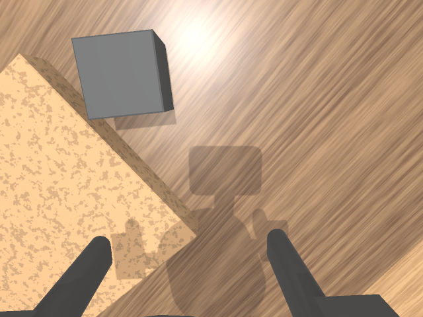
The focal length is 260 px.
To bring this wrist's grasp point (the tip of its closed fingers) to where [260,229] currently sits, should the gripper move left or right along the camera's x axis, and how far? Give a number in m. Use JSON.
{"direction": "right", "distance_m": 0.053}

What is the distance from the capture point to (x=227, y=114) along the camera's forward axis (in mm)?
199

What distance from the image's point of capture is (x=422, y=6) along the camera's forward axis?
0.602 feet

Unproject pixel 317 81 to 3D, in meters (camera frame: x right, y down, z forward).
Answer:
(0.079, -0.057, 0.194)

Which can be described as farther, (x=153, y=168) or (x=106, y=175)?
(x=153, y=168)

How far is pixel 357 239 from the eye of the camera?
0.735 feet

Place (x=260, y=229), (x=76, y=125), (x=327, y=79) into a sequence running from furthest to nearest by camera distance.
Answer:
1. (x=260, y=229)
2. (x=327, y=79)
3. (x=76, y=125)

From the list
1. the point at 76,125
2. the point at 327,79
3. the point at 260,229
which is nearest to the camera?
the point at 76,125

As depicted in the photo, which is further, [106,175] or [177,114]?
[177,114]

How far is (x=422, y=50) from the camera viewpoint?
0.190 meters

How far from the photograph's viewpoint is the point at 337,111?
199 mm

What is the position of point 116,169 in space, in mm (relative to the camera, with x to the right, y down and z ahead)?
(-65, 7, 177)

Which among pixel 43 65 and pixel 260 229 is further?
pixel 260 229

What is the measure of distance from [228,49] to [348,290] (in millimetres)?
232

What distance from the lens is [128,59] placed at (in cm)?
14.6

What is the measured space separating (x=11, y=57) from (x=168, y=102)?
122 millimetres

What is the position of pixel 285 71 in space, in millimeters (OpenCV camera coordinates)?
(54, -64, 192)

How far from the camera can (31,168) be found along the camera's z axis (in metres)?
0.176

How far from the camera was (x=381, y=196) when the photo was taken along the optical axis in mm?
215

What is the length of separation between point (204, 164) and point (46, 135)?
11.1 centimetres

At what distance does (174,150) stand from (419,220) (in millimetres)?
214

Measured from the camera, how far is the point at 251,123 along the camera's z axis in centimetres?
20.1

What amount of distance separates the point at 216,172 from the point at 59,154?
112 mm

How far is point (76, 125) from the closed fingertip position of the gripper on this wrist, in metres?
0.108

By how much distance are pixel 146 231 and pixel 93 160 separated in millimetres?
61

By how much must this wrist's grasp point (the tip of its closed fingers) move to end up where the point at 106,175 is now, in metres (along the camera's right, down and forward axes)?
(-0.060, -0.035, 0.040)
